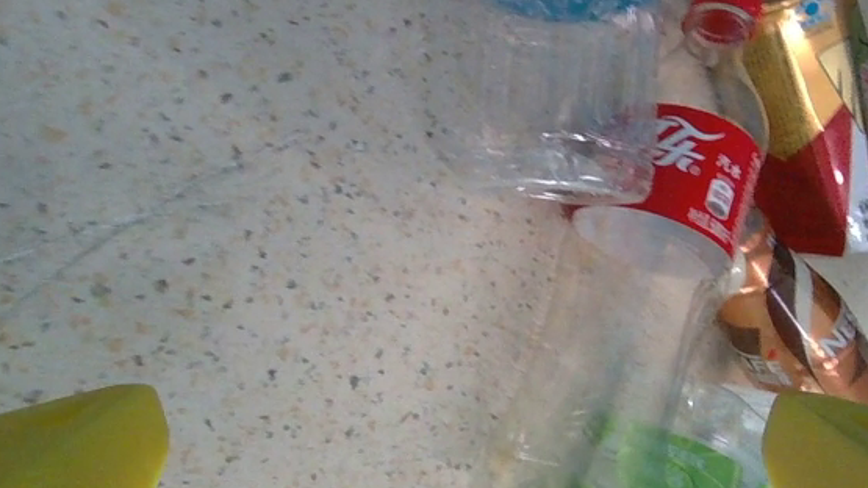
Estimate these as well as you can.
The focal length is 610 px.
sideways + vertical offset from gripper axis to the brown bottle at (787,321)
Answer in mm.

To line the gripper up with the brown bottle at (787,321) in its own frame, it should move 151 mm to the right and 108 mm down.

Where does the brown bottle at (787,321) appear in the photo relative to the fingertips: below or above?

In the photo, the brown bottle at (787,321) is above the fingertips.

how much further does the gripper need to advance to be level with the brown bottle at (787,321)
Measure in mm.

Moving straight along its axis, the tool tip reaches the level of the brown bottle at (787,321) after 161 mm.

